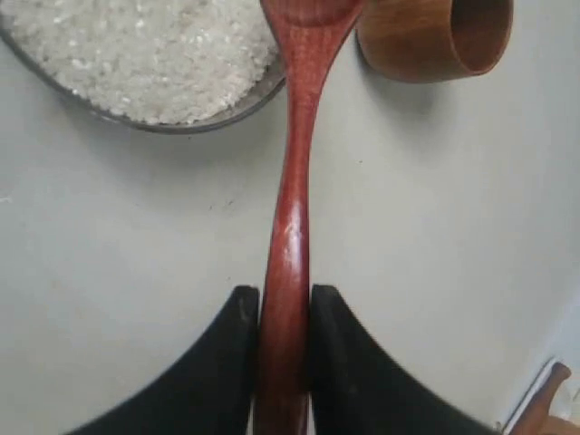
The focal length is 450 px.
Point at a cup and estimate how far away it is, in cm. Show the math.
Position in the image: (420, 41)
Edges: (358, 41), (507, 41)
Span in pixels = 507 - 358 = 149 px
Physical span ≈ 9.1 cm
Depth = focal length × physical span / span in pixels = 450 × 9.1 / 149 = 27.5 cm
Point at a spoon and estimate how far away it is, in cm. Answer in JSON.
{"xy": [311, 29], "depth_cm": 12.7}
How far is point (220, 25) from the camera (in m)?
0.196
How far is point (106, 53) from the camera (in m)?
0.163
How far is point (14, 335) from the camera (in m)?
0.222
